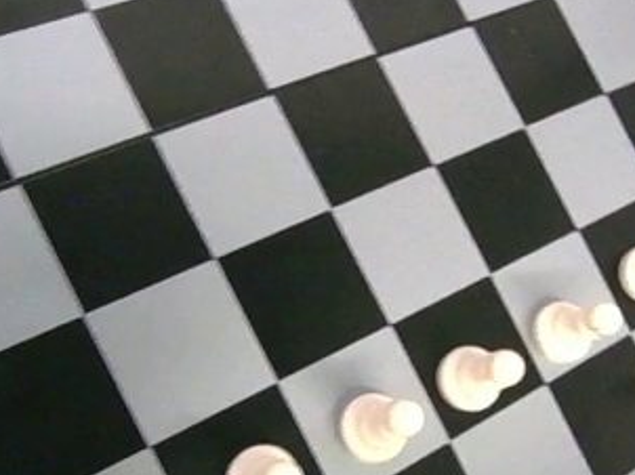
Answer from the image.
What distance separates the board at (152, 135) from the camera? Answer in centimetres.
Roughly 18.8 centimetres from the viewpoint.

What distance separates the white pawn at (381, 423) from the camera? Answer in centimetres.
Roughly 18.0 centimetres from the viewpoint.

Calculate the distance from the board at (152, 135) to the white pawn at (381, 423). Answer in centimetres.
Around 8.3 centimetres.

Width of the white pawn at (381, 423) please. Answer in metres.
Just about 0.015 metres.

